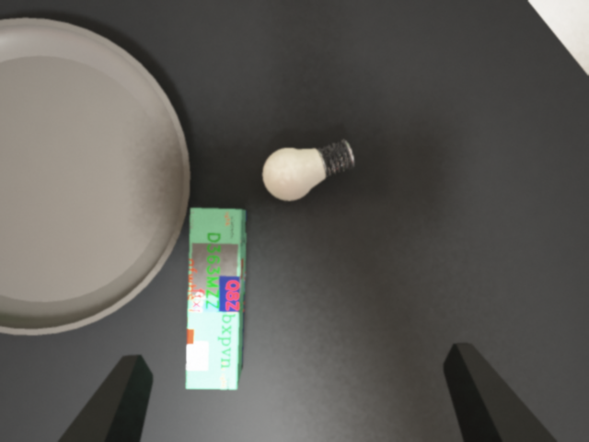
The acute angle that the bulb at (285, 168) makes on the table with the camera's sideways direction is 19 deg.
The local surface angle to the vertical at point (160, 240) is 60 deg.
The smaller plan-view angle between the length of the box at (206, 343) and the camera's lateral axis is 88 deg.
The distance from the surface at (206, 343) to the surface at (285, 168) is 10 cm.
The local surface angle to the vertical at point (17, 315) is 57 deg.
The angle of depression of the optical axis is 88 deg.
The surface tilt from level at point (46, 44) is 28 deg.
